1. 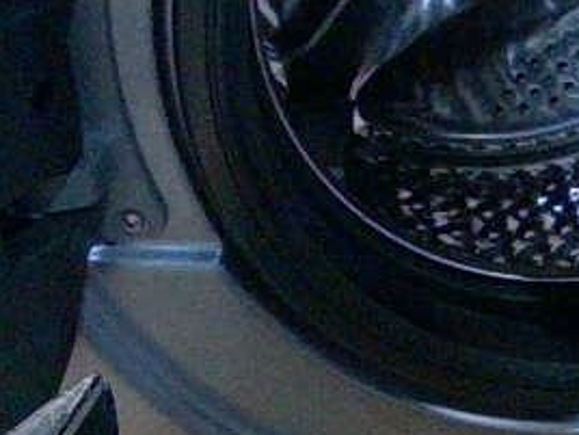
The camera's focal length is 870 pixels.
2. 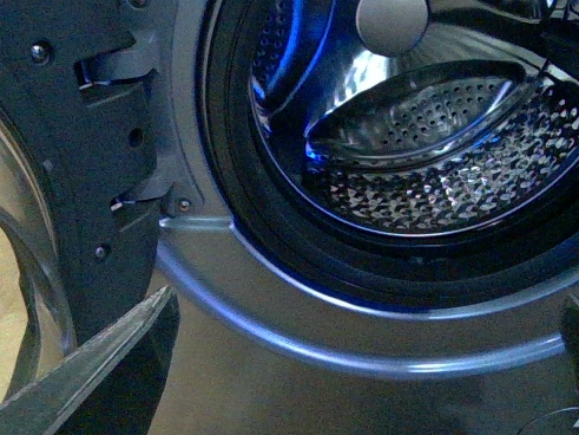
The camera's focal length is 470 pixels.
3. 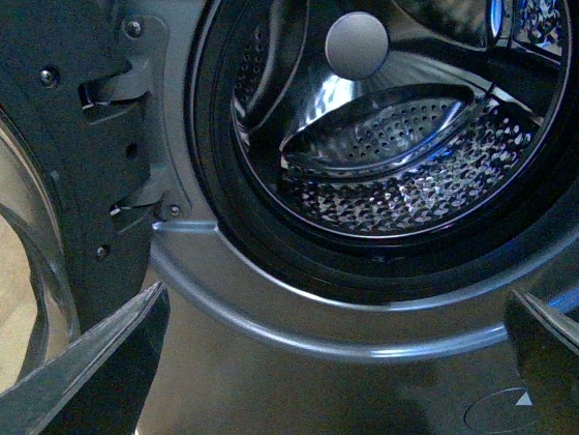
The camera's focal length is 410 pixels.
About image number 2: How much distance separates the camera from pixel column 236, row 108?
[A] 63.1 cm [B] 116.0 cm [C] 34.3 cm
[C] 34.3 cm
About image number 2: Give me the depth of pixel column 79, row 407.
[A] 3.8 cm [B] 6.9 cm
[B] 6.9 cm
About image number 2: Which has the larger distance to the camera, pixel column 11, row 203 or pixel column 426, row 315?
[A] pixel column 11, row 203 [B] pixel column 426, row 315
[B] pixel column 426, row 315
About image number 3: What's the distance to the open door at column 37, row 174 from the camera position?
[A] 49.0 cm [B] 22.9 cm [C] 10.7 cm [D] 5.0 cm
[B] 22.9 cm
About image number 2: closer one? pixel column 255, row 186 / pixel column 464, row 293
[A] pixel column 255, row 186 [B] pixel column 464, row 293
[A] pixel column 255, row 186
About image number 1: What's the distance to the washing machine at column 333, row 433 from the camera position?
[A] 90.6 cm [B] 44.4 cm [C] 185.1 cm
[B] 44.4 cm
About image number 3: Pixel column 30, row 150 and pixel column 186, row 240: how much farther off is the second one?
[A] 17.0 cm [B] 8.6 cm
[A] 17.0 cm
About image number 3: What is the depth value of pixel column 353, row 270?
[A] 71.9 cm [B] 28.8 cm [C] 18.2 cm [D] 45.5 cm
[D] 45.5 cm
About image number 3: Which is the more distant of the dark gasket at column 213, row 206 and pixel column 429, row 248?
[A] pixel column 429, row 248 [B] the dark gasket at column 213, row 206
[A] pixel column 429, row 248
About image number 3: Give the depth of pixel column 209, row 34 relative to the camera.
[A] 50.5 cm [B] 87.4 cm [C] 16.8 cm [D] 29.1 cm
[D] 29.1 cm
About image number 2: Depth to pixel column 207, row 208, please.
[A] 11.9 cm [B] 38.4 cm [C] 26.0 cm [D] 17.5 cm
[B] 38.4 cm
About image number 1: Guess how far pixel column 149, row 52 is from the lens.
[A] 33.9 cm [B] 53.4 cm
[A] 33.9 cm
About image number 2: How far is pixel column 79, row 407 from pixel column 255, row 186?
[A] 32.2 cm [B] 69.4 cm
[A] 32.2 cm
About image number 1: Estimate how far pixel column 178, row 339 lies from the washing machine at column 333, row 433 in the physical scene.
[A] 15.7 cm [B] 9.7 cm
[B] 9.7 cm
